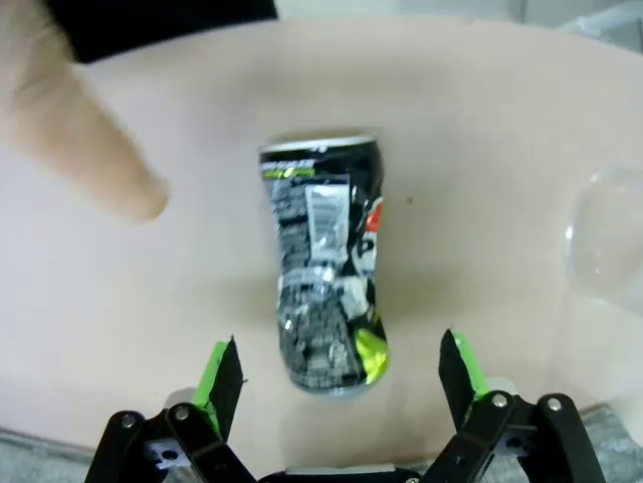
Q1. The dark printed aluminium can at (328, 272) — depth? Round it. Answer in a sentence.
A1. The dark printed aluminium can at (328, 272) is at a depth of 15 centimetres.

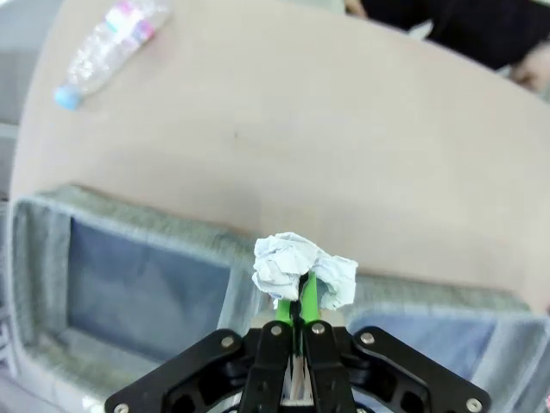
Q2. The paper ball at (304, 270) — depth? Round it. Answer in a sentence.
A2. The paper ball at (304, 270) is at a depth of 14 centimetres.

